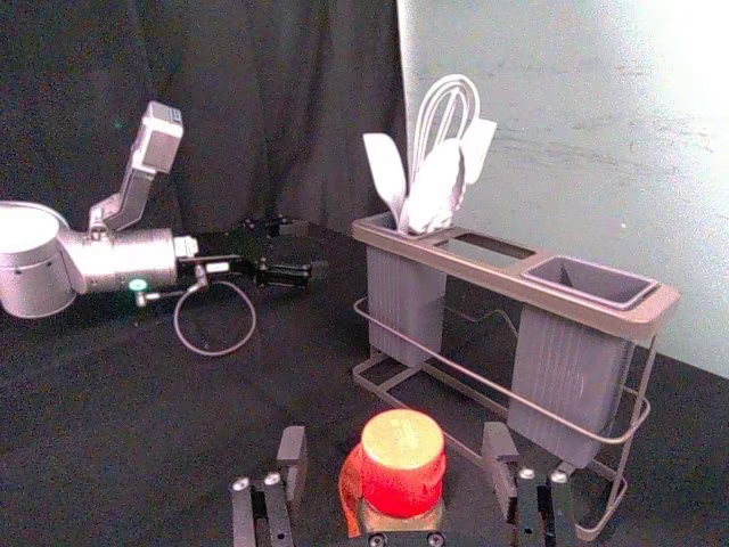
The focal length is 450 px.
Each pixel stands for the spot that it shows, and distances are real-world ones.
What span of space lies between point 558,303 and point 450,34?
78.9 cm

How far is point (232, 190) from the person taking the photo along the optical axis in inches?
34.73

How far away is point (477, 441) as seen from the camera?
1.209 ft

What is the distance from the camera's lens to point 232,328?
0.53m

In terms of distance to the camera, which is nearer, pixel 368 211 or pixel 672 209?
pixel 672 209

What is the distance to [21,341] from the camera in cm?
52.7

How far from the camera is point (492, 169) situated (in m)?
0.90

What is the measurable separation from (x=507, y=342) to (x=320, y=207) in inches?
24.05

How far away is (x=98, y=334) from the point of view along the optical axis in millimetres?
531

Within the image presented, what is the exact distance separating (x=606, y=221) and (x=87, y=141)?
34.44 inches

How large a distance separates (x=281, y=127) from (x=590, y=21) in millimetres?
564

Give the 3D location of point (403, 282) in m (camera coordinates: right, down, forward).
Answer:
(0.032, 0.006, 0.363)

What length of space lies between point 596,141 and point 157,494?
0.78 meters

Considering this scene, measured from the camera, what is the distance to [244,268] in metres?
0.46

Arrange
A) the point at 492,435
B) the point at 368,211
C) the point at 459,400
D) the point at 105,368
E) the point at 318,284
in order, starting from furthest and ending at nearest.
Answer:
1. the point at 368,211
2. the point at 318,284
3. the point at 105,368
4. the point at 459,400
5. the point at 492,435

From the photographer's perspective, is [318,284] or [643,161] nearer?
[318,284]

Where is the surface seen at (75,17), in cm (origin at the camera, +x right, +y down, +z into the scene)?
(-42.4, -37.8, 65.4)

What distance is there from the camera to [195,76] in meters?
0.77

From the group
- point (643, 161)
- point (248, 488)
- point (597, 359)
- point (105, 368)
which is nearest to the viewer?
point (248, 488)

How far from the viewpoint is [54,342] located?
0.52 metres

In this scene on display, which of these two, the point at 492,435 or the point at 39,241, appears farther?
the point at 39,241

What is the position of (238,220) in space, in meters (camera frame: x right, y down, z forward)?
(-0.255, -0.110, 0.912)

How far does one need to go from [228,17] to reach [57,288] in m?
0.58
